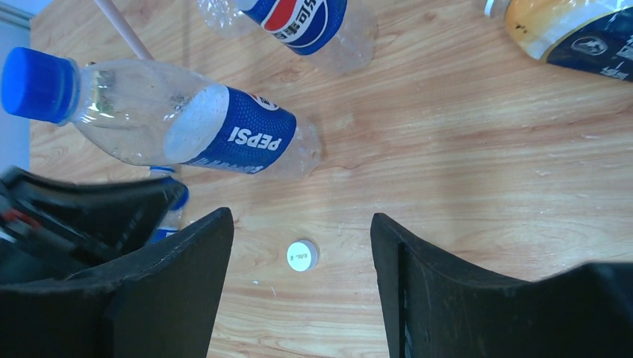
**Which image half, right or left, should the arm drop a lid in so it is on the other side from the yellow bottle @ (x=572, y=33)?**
left

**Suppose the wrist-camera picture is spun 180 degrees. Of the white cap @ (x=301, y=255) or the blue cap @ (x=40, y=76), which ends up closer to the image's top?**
the white cap

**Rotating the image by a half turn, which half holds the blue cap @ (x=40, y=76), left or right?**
right

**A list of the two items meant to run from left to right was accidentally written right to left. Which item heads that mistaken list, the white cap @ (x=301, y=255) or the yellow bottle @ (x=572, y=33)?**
the yellow bottle

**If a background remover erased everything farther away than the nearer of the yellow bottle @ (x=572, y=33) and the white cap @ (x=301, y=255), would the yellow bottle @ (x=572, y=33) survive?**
yes

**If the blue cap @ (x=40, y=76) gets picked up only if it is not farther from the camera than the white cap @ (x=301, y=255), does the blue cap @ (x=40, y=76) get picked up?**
yes

